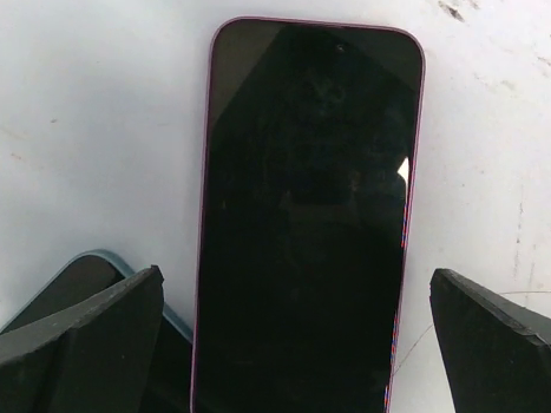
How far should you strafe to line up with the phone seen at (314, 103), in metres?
right 0.006 meters
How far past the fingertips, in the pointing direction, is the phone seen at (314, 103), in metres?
~0.050 meters
